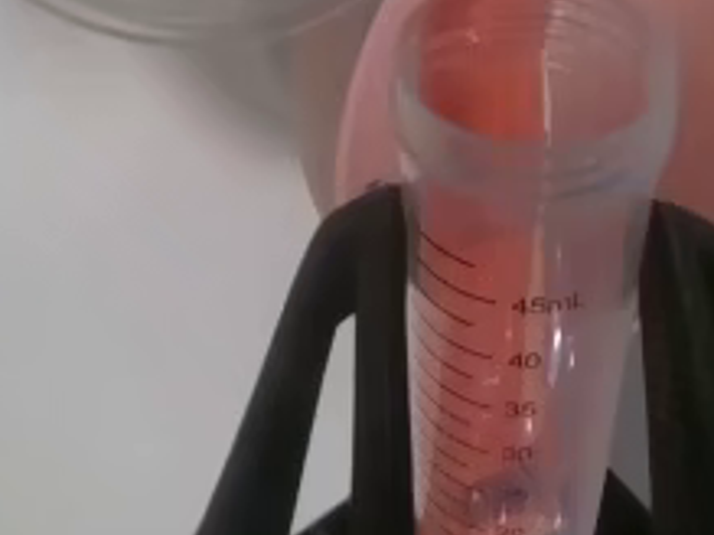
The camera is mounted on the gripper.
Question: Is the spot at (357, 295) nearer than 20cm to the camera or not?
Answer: Yes

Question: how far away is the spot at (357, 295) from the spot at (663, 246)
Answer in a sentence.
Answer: I'd say 3.4cm.

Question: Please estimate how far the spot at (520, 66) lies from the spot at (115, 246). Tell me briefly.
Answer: About 17.6cm, straight-line.

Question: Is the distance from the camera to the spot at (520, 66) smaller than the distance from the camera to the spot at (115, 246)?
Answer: Yes

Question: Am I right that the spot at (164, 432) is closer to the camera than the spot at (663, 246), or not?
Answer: No

